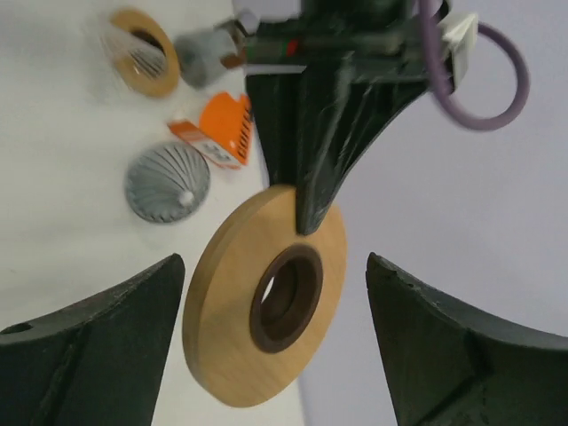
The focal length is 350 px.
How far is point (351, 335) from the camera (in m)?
0.695
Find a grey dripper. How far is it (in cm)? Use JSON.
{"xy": [169, 179], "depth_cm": 49.8}
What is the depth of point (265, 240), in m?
0.157
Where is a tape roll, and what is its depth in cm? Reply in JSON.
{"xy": [249, 343], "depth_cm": 16.1}
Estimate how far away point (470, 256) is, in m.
0.581
